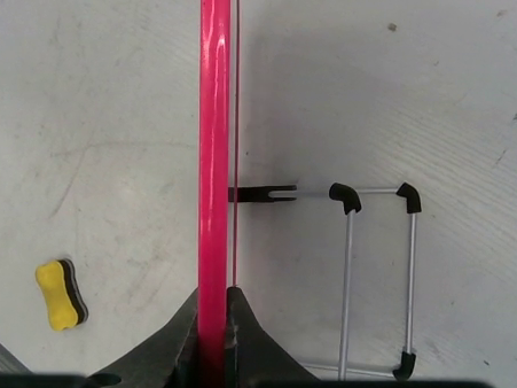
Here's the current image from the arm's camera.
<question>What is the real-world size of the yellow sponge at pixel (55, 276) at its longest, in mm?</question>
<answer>70 mm.</answer>
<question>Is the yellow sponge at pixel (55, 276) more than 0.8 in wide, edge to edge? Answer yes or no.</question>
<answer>Yes.</answer>
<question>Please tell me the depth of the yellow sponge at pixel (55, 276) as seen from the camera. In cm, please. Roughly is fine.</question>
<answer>46 cm.</answer>
